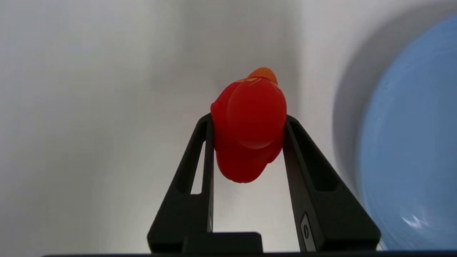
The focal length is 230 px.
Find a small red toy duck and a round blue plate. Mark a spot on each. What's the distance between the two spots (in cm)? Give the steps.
Small red toy duck: pixel (250, 106), depth ≈ 9.9 cm
Round blue plate: pixel (407, 157), depth ≈ 17.0 cm
Difference in the image plane ≈ 12.7 cm
Depth difference = 17.0 − 9.9 = 7.1 cm
Distance = √(difference in the image plane² + depth difference²) = √(12.7² + 7.1²) = 14.5 cm
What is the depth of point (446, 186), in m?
0.172
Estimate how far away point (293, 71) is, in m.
0.171
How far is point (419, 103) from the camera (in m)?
0.171
